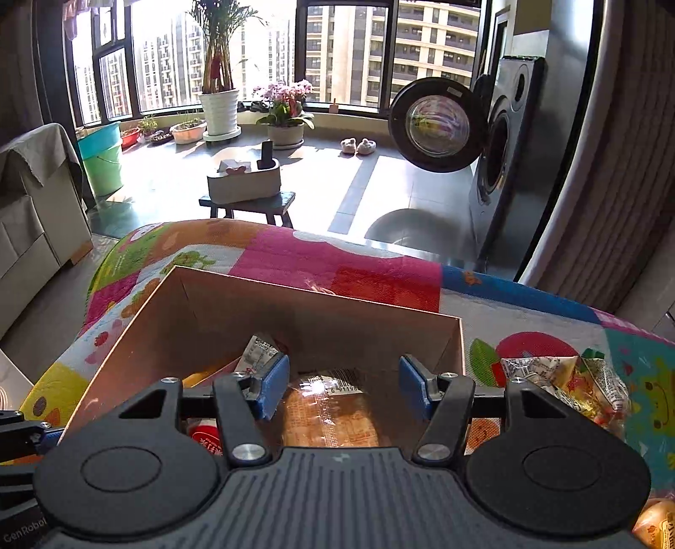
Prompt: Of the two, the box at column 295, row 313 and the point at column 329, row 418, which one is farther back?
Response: The box.

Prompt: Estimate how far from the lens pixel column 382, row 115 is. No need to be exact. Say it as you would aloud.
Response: Seven feet.

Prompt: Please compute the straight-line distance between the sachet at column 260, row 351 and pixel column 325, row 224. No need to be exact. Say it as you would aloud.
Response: Four feet.

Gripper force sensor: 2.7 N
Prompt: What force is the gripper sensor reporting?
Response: The gripper force sensor reports 2.7 N.

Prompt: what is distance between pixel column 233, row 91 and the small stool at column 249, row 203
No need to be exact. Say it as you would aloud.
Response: Five feet.

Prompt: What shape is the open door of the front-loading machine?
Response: The door is round.

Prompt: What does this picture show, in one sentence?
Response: A gripper with two blue-tipped fingers is held over an open box of packaged items on a colourful mat, with a sunny balcony holding plants and a front-loading machine behind it.

